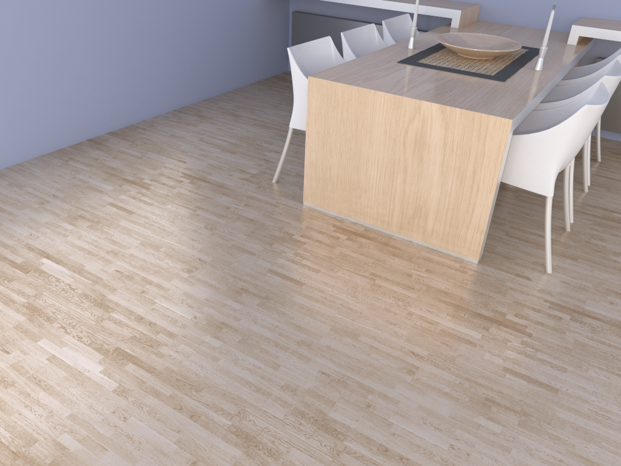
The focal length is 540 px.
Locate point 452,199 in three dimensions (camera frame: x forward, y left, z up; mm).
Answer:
(2513, -664, 157)

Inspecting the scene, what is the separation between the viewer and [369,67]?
2856 mm

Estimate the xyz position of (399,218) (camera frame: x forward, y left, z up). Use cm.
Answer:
(272, -45, 7)

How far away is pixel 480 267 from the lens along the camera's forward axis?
101 inches

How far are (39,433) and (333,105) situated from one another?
73.0 inches

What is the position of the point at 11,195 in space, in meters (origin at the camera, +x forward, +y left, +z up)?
(2.98, 1.65, 0.21)

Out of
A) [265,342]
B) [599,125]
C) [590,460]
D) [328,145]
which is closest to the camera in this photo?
[590,460]

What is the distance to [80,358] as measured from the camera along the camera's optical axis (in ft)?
6.38

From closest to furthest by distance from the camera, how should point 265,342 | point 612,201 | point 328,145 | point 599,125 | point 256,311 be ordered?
point 265,342
point 256,311
point 328,145
point 612,201
point 599,125

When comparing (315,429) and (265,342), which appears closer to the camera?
(315,429)

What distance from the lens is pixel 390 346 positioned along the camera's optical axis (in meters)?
2.07

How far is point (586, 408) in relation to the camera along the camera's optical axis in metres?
1.85

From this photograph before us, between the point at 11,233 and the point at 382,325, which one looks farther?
the point at 11,233

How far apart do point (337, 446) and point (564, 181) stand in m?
1.90

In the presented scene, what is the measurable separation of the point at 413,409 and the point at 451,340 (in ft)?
1.33

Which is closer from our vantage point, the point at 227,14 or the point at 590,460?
the point at 590,460

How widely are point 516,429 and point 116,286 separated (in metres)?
1.66

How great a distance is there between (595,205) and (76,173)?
3.10 metres

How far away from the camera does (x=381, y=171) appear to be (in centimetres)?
266

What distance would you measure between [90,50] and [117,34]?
24 centimetres

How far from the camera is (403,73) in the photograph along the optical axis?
9.16 feet

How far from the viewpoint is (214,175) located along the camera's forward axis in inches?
130

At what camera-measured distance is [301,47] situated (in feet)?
9.98
